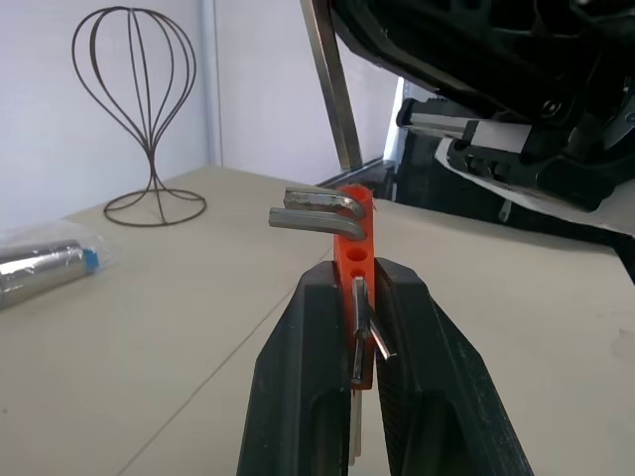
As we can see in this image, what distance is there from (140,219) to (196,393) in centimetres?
38.1

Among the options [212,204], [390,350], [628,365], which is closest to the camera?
[390,350]

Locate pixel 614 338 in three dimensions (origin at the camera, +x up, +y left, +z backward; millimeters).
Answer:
(-102, -309, -401)

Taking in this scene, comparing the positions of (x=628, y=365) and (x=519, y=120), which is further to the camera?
(x=628, y=365)

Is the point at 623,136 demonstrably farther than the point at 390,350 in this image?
Yes

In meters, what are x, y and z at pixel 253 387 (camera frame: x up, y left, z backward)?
(-0.024, 0.010, -0.064)

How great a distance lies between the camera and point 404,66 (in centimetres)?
8.8

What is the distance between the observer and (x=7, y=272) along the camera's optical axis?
1.274 ft

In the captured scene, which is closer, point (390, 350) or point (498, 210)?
point (390, 350)

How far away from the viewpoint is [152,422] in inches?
11.29

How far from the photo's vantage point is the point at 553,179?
0.101 metres

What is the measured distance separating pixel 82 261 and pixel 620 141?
50.0 centimetres

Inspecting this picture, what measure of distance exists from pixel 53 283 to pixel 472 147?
1.519 feet

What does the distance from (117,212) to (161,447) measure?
460mm

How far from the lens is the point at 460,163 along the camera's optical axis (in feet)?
0.398

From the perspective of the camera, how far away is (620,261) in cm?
56.3

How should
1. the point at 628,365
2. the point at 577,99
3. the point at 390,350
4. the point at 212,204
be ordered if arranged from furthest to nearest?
the point at 212,204, the point at 628,365, the point at 577,99, the point at 390,350

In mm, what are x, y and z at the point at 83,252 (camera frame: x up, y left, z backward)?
(-14, 274, -456)

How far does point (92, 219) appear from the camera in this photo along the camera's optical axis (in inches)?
23.73

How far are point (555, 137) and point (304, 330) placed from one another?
0.081 m

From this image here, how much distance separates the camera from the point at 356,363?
0.076 metres

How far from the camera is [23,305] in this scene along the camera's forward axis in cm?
40.4

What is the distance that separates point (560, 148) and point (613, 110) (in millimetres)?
15
